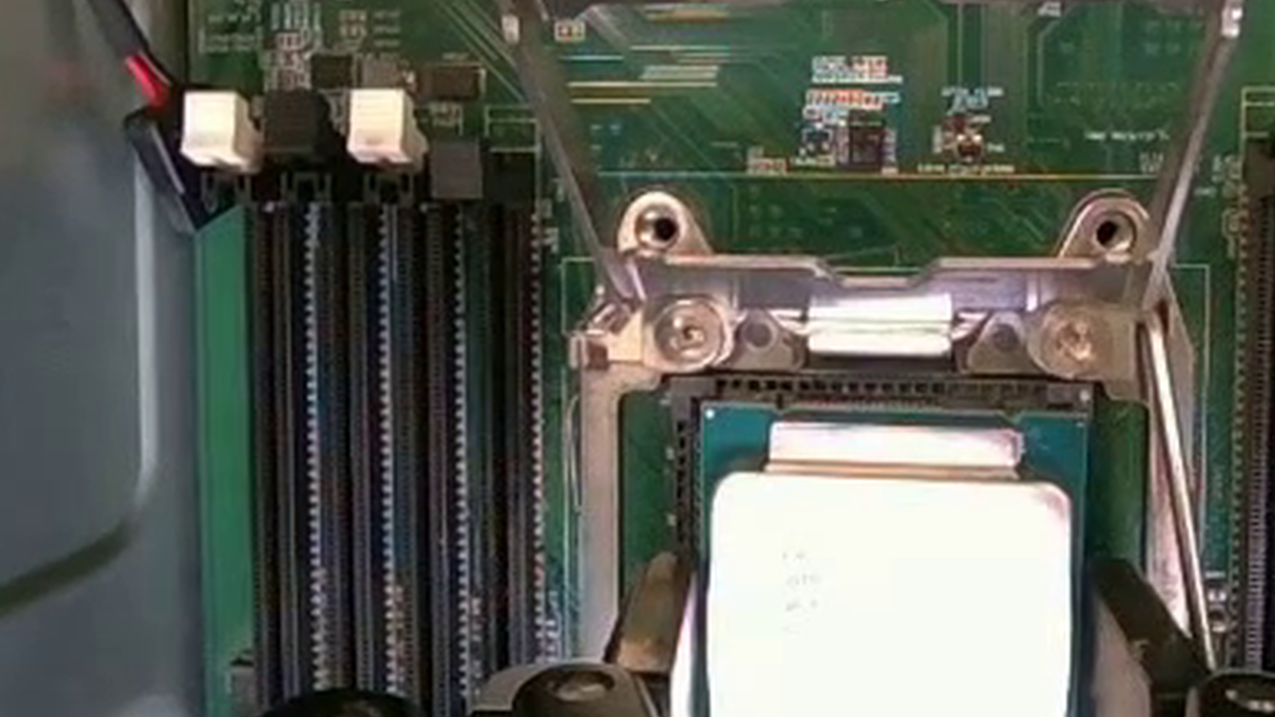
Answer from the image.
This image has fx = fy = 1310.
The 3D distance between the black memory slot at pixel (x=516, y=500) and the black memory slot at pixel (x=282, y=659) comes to 4.0 cm.
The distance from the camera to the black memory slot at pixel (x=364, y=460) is 16.8 cm.
